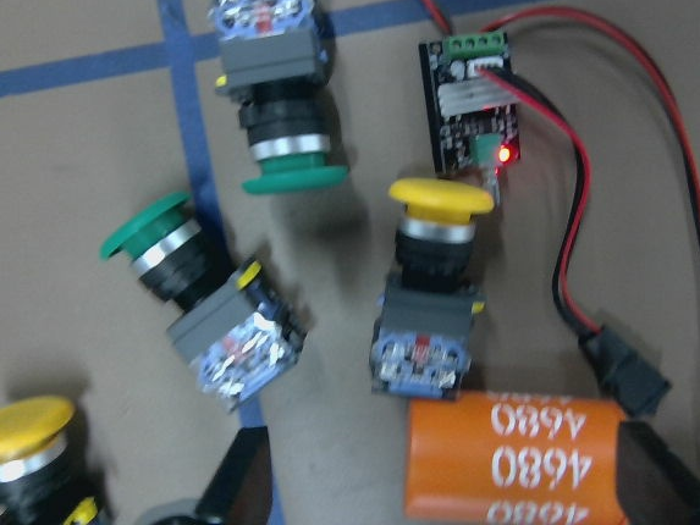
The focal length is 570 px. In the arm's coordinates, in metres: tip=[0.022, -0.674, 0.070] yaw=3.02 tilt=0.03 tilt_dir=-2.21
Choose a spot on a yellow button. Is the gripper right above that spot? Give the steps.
Yellow button: pixel (31, 421)
Where the gripper would land: (427, 379)
Gap right in the image ≈ -0.152 m
Gap up in the image ≈ -0.016 m
Image right, in the arm's axes = (cos(yaw), sin(yaw)) = (cos(3.02), sin(3.02)) = (-0.993, 0.121)
Image up, in the arm's axes = (-sin(yaw), cos(yaw)) = (-0.121, -0.993)
Move = gap right × image right + gap up × image up = -0.152 × (-0.993, 0.121) + (-0.016) × (-0.121, -0.993) = (0.153, -0.003) m
Target = tip + move = (0.022, -0.674) + (0.153, -0.003) = (0.175, -0.677) m
Length of the move = √(0.153² + (-0.003)²) = 0.153 m
Lined up (within 0.02 m)? 0.153 ≥ 0.02, so no
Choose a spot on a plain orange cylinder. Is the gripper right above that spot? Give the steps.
Plain orange cylinder: pixel (492, 457)
Where the gripper would land: (427, 379)
Gap right in the image ≈ 0.021 m
Gap up in the image ≈ -0.024 m
Image right, in the arm's axes = (cos(yaw), sin(yaw)) = (cos(3.02), sin(3.02)) = (-0.993, 0.121)
Image up, in the arm's axes = (-sin(yaw), cos(yaw)) = (-0.121, -0.993)
Move = gap right × image right + gap up × image up = 0.021 × (-0.993, 0.121) + (-0.024) × (-0.121, -0.993) = (-0.018, 0.026) m
Target = tip + move = (0.022, -0.674) + (-0.018, 0.026) = (0.004, -0.648) m
Length of the move = √((-0.018)² + 0.026²) = 0.032 m
Lined up (within 0.02 m)? 0.032 ≥ 0.02, so no
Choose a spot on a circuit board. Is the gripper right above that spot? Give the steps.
Circuit board: pixel (468, 106)
Where the gripper would land: (427, 379)
Gap right in the image ≈ 0.018 m
Gap up in the image ≈ 0.100 m
Image right, in the arm's axes = (cos(yaw), sin(yaw)) = (cos(3.02), sin(3.02)) = (-0.993, 0.121)
Image up, in the arm's axes = (-sin(yaw), cos(yaw)) = (-0.121, -0.993)
Move = gap right × image right + gap up × image up = 0.018 × (-0.993, 0.121) + 0.100 × (-0.121, -0.993) = (-0.030, -0.097) m
Target = tip + move = (0.022, -0.674) + (-0.030, -0.097) = (-0.008, -0.771) m
Length of the move = √((-0.030)² + (-0.097)²) = 0.102 m
Lined up (within 0.02 m)? 0.102 ≥ 0.02, so no
